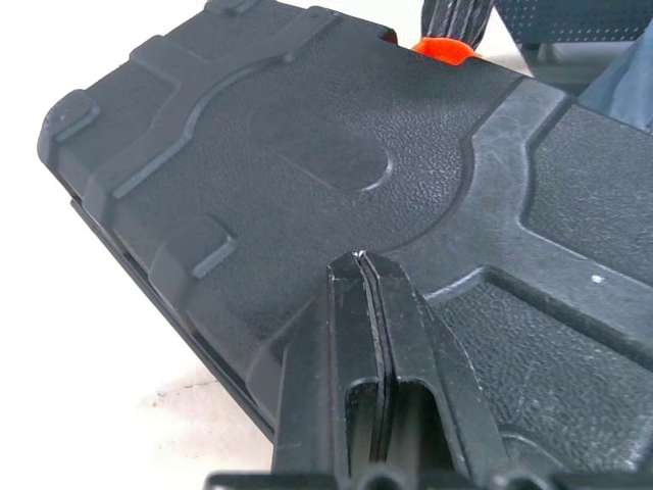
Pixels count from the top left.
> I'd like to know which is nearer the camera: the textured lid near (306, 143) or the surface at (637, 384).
surface at (637, 384)
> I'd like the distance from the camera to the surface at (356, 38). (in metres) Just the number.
0.189
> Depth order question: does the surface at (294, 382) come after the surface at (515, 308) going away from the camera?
no
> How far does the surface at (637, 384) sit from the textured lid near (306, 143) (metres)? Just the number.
0.123
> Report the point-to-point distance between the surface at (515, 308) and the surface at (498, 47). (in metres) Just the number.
0.169
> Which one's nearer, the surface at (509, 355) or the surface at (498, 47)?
surface at (509, 355)
